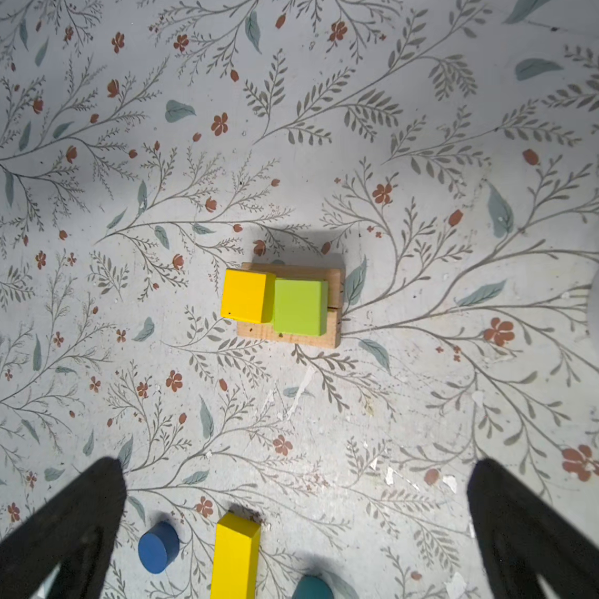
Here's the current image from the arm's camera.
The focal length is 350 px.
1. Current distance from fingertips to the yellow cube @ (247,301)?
About 13.6 centimetres
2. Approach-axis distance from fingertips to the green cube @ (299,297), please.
About 11.9 centimetres
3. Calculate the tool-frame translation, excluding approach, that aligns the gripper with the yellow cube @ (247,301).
Left: 2.9 centimetres and down: 2.6 centimetres
